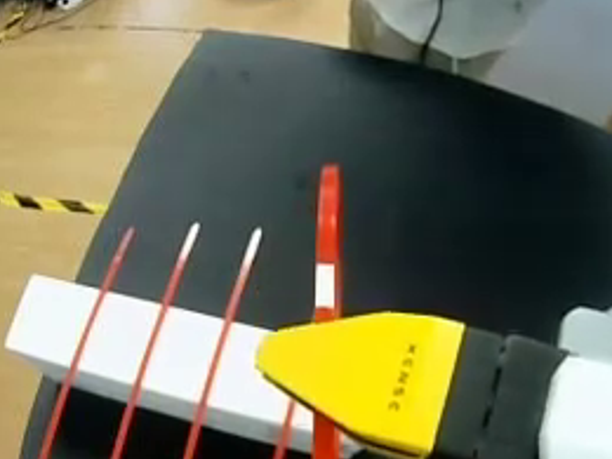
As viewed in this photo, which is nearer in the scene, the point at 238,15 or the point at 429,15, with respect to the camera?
the point at 429,15

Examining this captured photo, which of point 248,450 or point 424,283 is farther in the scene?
point 424,283

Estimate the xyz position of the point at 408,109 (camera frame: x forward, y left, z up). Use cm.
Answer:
(62.0, -12.7, 15.8)

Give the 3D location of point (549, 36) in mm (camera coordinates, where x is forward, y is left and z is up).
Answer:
(1403, -758, 670)

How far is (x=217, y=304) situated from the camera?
46.3 centimetres

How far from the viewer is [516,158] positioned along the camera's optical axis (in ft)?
1.950

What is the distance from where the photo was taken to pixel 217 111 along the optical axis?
1.956 feet

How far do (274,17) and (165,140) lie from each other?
167.0 cm

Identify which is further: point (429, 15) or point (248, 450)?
point (429, 15)

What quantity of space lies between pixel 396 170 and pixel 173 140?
0.259 meters

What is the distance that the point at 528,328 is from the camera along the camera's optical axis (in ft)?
1.545

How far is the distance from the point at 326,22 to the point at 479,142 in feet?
5.382

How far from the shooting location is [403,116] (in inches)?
24.12

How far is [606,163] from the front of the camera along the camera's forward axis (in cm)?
61.5

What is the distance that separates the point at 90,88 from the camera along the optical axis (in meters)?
1.731

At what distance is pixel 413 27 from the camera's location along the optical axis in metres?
0.723

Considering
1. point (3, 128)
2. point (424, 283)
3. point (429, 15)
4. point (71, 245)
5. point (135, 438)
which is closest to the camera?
point (135, 438)

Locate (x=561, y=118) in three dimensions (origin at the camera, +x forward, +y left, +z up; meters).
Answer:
(0.650, -0.362, 0.179)

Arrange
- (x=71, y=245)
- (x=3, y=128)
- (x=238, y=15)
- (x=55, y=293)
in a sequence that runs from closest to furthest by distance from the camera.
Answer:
(x=55, y=293), (x=71, y=245), (x=3, y=128), (x=238, y=15)

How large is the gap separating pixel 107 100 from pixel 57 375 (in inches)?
61.77

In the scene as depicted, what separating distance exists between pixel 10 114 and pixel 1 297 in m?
0.804

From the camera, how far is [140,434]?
1.295 ft

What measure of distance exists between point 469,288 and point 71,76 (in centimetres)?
182.0
